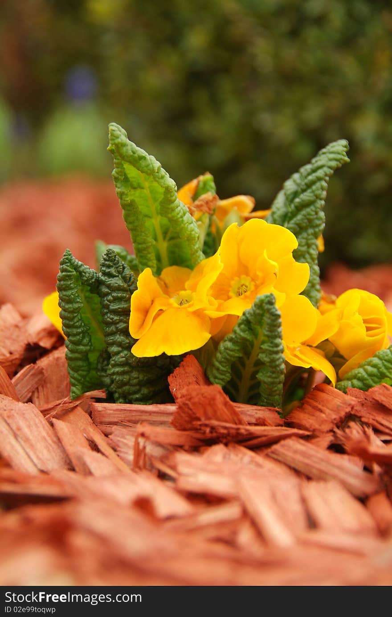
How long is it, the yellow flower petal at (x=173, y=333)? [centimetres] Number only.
3.2
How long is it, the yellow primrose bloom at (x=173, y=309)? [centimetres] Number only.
5.1
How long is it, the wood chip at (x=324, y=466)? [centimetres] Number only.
4.2
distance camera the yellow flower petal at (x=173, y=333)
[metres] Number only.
0.384
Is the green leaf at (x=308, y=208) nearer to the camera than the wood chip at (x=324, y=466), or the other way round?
wood chip
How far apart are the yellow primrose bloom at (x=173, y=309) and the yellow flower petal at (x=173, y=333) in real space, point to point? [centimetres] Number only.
1.1
